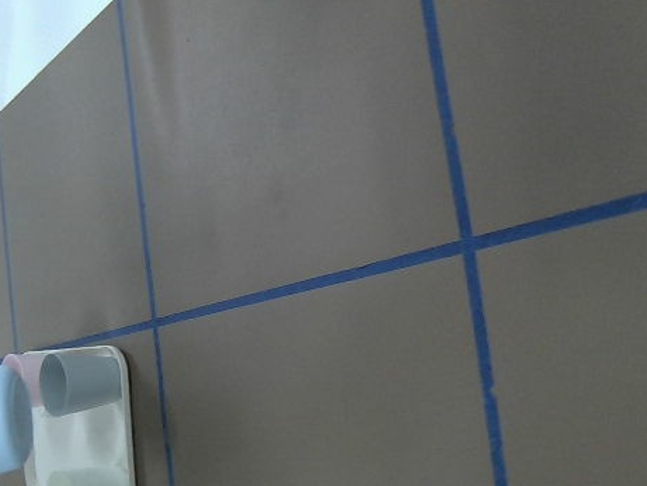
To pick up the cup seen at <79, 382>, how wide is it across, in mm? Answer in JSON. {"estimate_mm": 68}
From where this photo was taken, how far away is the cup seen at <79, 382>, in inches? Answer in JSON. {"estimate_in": 29.3}
